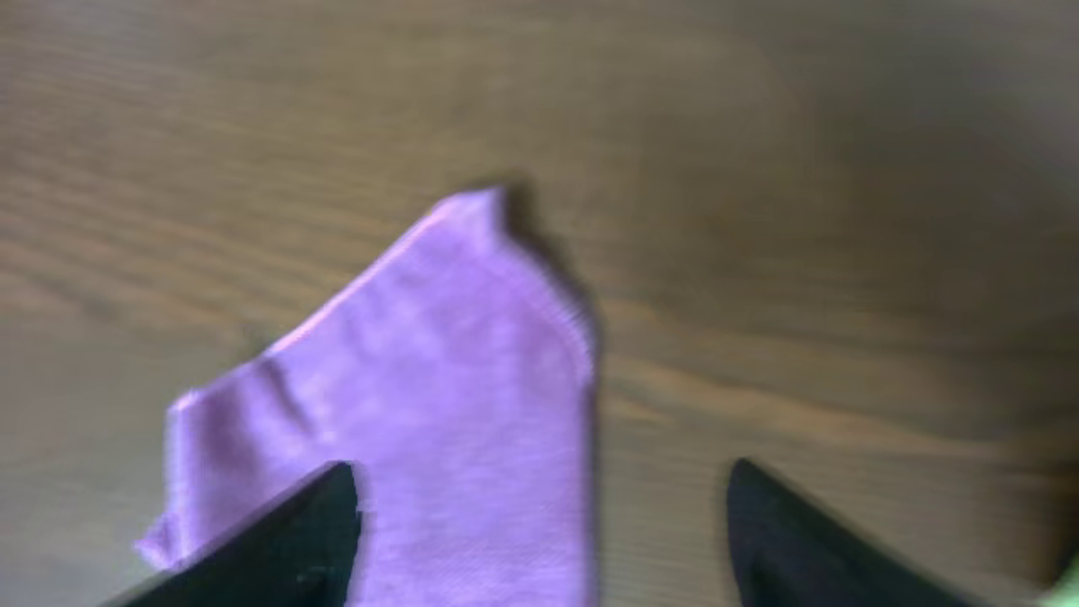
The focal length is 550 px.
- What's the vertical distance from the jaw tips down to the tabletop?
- 15.5 centimetres
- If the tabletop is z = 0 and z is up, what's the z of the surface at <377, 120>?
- 0.0 centimetres
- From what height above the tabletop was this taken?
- 25.4 centimetres
